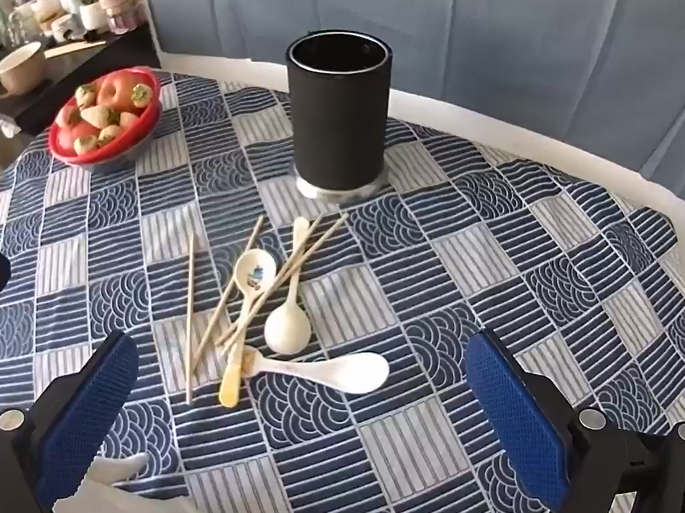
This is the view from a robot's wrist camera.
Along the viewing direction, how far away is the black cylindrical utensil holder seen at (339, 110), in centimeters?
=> 37.5 centimeters
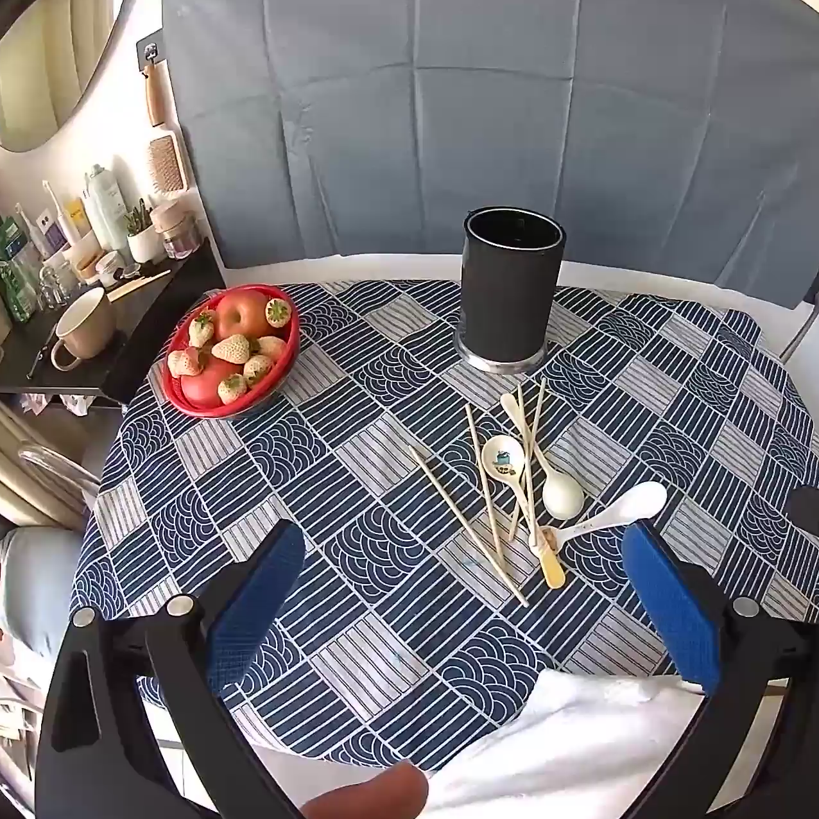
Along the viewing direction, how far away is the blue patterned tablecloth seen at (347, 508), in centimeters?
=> 35.3 centimeters
